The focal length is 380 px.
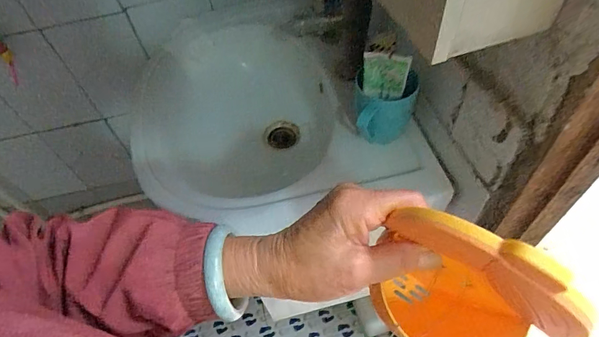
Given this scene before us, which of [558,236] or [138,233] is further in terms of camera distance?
[558,236]

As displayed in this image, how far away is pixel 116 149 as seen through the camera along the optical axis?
1.21m

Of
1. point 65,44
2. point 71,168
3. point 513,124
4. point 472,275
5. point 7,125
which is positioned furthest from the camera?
point 71,168

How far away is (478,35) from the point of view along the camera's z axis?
32.0cm

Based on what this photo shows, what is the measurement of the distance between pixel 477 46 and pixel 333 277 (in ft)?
0.77

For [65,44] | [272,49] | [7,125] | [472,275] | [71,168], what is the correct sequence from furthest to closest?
[71,168], [7,125], [65,44], [272,49], [472,275]

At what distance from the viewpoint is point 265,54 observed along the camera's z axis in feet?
2.78

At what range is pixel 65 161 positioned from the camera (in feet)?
3.92

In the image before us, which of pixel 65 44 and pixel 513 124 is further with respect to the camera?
pixel 65 44

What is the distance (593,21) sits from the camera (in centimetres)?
30.4

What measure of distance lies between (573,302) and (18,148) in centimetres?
135.5

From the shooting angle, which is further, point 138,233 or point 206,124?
point 206,124

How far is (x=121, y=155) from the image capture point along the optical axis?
1218 mm

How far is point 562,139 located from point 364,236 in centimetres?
26.6

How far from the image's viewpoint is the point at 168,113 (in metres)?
1.11

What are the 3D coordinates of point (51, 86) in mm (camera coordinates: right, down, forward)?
(-660, -219, 1017)

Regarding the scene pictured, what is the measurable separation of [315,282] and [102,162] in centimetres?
118.2

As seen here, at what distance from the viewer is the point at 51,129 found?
1120 millimetres

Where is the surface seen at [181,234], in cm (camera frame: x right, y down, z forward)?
(-8.9, 5.0, 28.8)

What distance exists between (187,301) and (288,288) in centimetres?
7.7

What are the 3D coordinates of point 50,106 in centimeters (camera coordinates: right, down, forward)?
(-69.5, -17.4, 106.6)

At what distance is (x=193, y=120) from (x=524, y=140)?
2.993ft

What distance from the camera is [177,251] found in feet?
0.91
